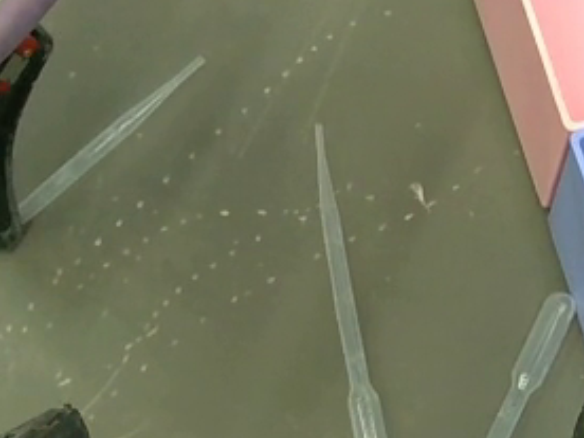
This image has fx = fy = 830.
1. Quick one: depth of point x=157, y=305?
343 mm, roughly.
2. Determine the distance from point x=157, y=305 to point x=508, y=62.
approx 170 mm
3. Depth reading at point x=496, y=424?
Somewhere near 300 mm.
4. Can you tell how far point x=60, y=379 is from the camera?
Its depth is about 338 mm.
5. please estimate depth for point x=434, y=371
312 mm, roughly.
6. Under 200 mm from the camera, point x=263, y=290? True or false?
false
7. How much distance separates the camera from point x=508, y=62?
Depth: 326 mm.
